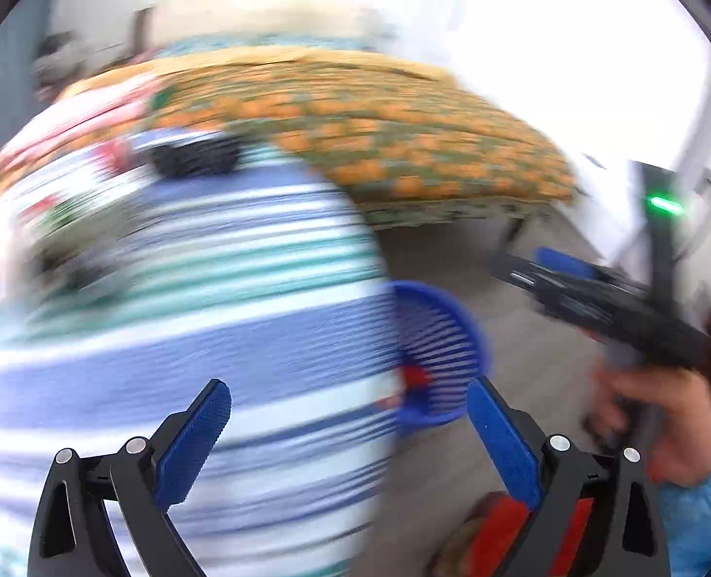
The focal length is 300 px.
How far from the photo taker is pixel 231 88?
1.616ft

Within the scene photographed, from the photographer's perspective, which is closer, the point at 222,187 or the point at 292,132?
the point at 222,187

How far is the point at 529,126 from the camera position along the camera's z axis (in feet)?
3.203

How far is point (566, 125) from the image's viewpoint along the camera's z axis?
126.3 centimetres

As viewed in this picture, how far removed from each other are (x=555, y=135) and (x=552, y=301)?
1938 mm

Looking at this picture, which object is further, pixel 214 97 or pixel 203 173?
pixel 214 97

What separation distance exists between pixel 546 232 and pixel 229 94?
1604 millimetres

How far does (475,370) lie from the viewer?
0.473 metres

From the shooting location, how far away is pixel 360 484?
121 mm

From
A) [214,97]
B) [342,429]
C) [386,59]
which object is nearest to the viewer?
[342,429]

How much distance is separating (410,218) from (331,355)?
678mm

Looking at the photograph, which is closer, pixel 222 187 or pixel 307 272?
pixel 307 272

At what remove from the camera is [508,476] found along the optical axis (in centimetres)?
6.9

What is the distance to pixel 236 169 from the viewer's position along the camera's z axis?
0.290 m

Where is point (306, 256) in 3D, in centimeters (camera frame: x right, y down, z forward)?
(-3.6, -2.4, 21.7)

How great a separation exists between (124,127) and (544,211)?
1385mm

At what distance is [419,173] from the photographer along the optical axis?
22.09 inches

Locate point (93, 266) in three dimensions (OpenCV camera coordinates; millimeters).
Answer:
(-164, -16, 133)

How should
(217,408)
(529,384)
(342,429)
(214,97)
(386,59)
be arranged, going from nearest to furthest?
(217,408) → (342,429) → (214,97) → (529,384) → (386,59)

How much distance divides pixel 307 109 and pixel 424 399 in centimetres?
62.0

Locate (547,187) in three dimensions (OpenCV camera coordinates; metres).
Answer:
(0.630, -0.338, 0.790)

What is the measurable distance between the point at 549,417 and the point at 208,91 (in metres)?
1.191

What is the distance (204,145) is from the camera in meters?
0.244
